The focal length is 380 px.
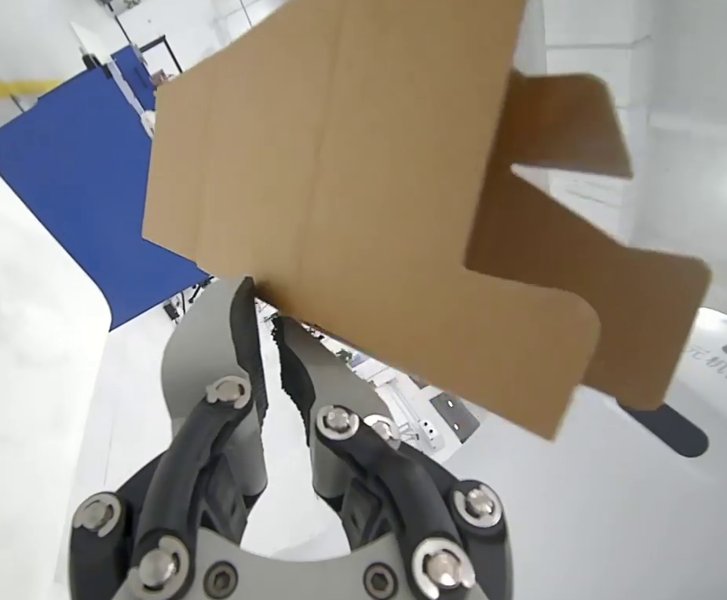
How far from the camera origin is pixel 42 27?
3.156 meters

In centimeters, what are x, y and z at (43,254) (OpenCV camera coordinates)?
(-39.7, -6.0, 40.7)

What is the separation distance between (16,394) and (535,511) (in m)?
0.453

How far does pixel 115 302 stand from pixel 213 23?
298.89 inches

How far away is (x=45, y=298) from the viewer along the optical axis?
0.368m

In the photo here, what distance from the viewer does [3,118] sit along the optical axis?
5.801 ft

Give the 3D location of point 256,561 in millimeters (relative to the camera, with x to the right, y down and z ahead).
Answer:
(-17, 43, 57)

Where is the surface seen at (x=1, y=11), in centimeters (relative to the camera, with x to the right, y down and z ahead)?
(-277.0, -228.5, 239.8)

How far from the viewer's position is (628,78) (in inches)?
174.07

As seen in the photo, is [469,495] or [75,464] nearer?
[469,495]

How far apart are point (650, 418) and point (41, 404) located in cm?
51.8

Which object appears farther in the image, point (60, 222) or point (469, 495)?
point (60, 222)

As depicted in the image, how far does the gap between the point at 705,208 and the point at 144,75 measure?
5514 millimetres

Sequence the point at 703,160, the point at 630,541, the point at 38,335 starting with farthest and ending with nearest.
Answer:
the point at 703,160 > the point at 38,335 > the point at 630,541

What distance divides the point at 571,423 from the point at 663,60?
5.245 m

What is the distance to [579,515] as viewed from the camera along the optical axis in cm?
30.8

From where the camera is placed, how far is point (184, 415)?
81 mm

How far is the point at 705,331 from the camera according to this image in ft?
1.120

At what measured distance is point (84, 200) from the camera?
909 mm

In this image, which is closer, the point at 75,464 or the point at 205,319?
the point at 205,319

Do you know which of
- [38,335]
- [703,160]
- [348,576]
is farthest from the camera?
[703,160]

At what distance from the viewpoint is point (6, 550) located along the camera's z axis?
194mm

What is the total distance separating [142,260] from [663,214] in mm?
5772
